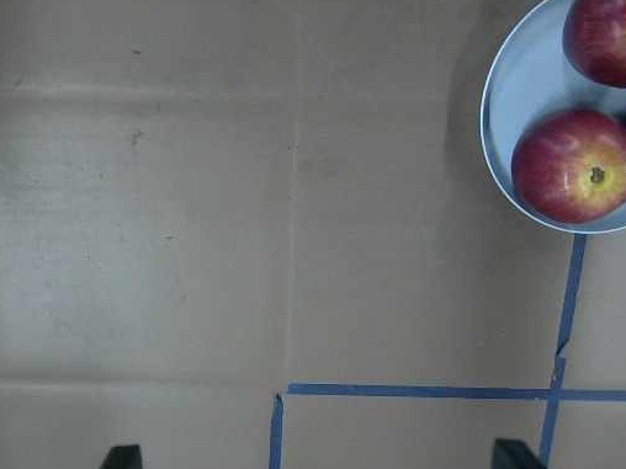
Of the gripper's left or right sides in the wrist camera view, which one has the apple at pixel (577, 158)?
Right
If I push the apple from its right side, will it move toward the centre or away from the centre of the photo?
Toward the centre
